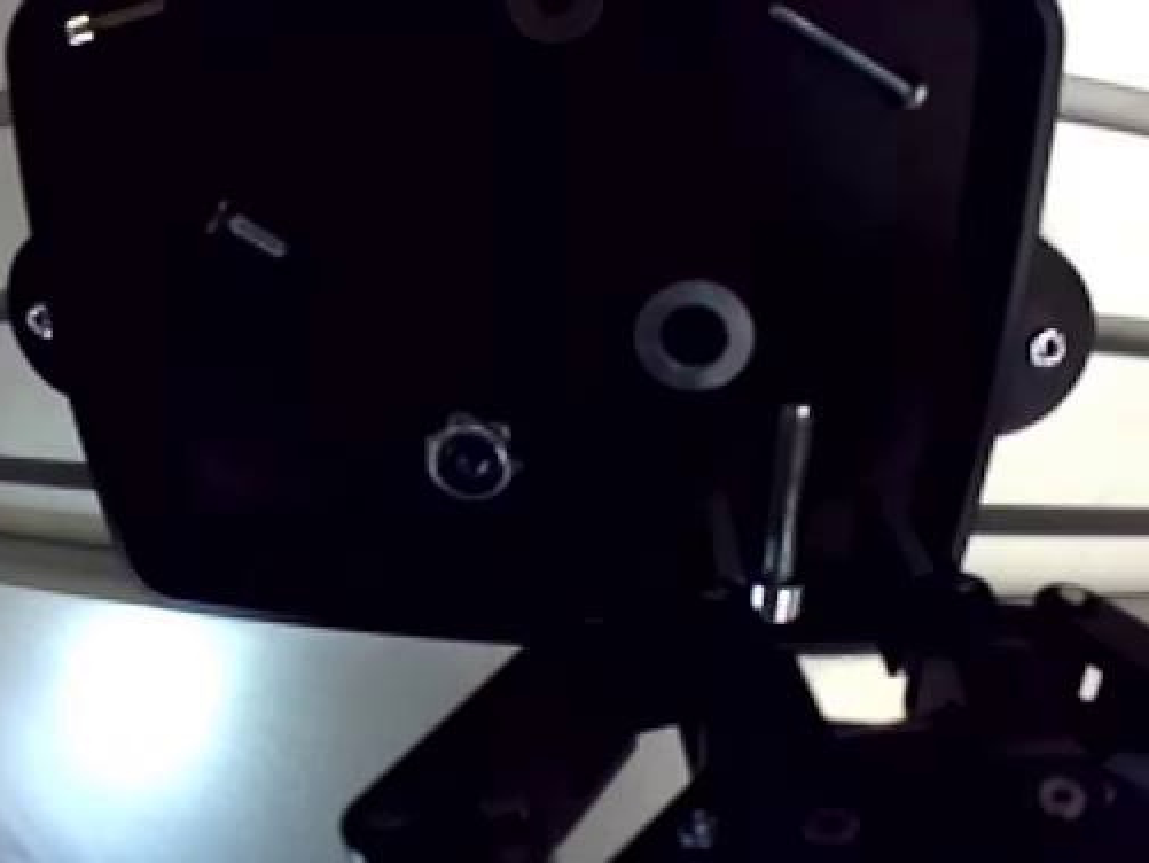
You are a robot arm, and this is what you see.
Which way, left or right in the image, would the small screw at (246, 226) be shoved if the flat washer at (693, 333) were pushed straight into it? Return JSON.
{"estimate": "left"}
Suppose the image were accidentally flipped horizontally. Would the long thin screw at (847, 51) then show up to the left or right of the hex nut at (471, 455)? Return JSON.
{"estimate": "left"}
Say someone nudges the long thin screw at (847, 51) straight toward the middle of the picture. Would it slide left or right? Return JSON.
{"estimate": "left"}
If a scanner bar swept this photo starting at its right side, which would it pass over later, the flat washer at (693, 333) or the hex nut at (471, 455)? Return JSON.
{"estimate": "the hex nut"}
